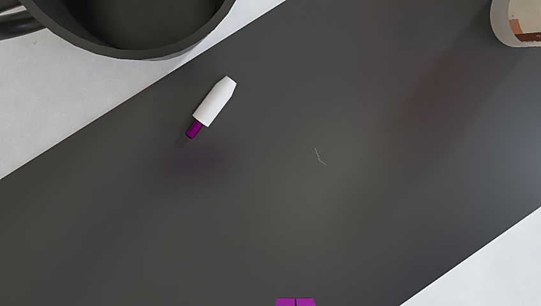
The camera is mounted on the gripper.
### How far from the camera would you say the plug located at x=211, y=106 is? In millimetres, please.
222 millimetres

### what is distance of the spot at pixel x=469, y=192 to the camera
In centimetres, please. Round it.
28 centimetres

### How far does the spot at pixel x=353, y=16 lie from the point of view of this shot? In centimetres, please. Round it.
24 centimetres

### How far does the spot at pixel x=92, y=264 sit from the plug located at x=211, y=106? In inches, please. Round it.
5 inches

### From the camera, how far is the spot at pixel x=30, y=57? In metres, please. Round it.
0.21 metres

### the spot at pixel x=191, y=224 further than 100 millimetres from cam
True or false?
true

